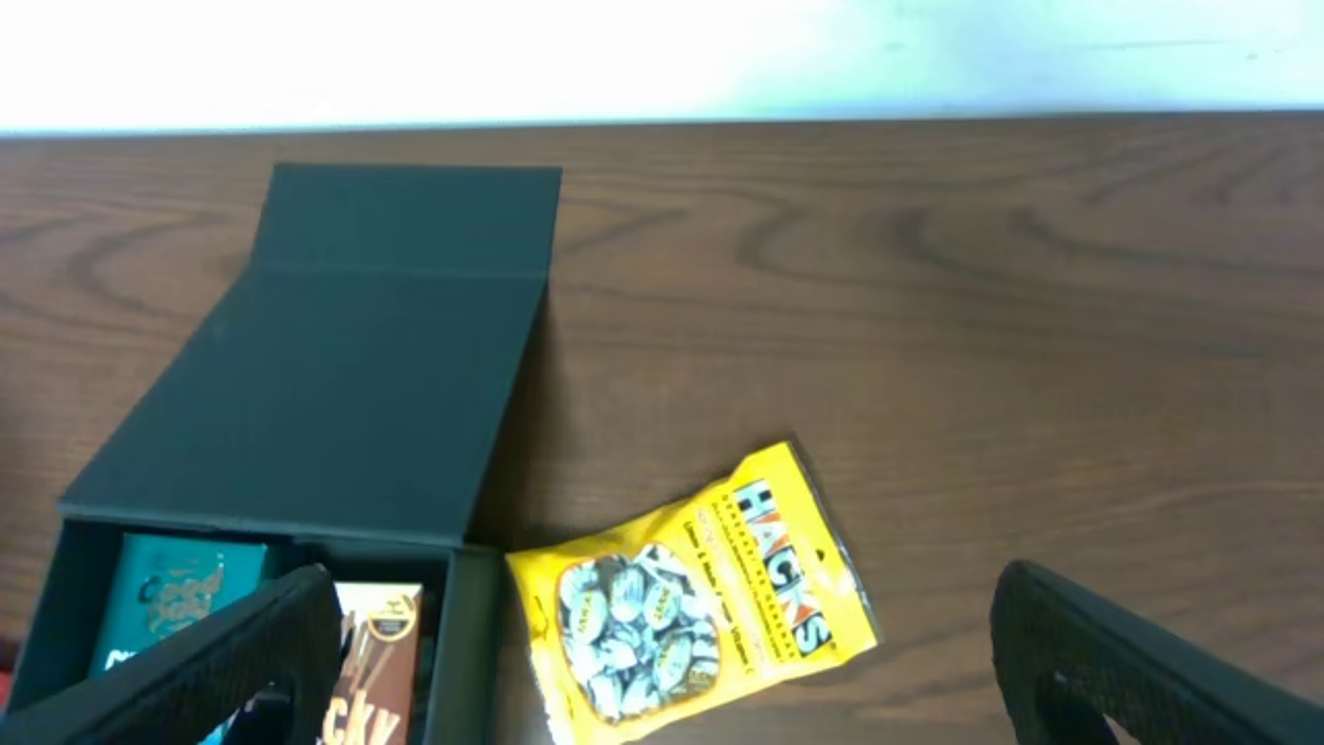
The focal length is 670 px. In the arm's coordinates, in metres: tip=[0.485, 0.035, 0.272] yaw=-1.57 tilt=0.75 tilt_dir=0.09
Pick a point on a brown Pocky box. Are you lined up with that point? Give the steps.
Brown Pocky box: at (383, 686)
Spot straight below the gripper: (697, 597)
Error right in the picture ≈ -0.156 m
Error up in the picture ≈ -0.044 m
Picture right, in the arm's axes = (cos(yaw), sin(yaw)) = (cos(-1.57), sin(-1.57)) = (0.001, -1.000)
Picture up, in the arm's axes = (-sin(yaw), cos(yaw)) = (1.000, 0.001)
Move = error right × picture right + error up × picture up = -0.156 × (0.001, -1.000) + (-0.044) × (1.000, 0.001) = (-0.044, 0.156) m
Goal = tip + move = (0.485, 0.035) + (-0.044, 0.156) = (0.441, 0.191) m
Distance to move = √((-0.044)² + 0.156²) = 0.162 m
Lined up (within 0.02 m)? 0.162 ≥ 0.02, so no
